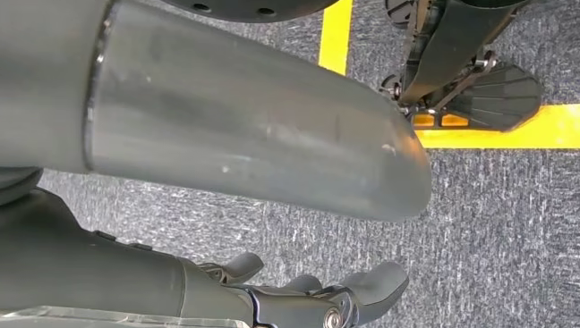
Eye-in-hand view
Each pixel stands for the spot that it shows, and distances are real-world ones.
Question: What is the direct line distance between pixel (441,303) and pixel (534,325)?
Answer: 12.9 centimetres

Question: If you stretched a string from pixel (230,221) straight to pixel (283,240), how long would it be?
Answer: 15.2 centimetres

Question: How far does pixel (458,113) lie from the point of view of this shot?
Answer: 59.6 centimetres

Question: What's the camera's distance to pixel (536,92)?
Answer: 55.1 centimetres

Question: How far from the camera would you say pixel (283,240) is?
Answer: 78.8 centimetres

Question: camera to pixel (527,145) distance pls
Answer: 55.8 centimetres

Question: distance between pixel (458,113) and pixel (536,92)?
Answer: 10.8 centimetres

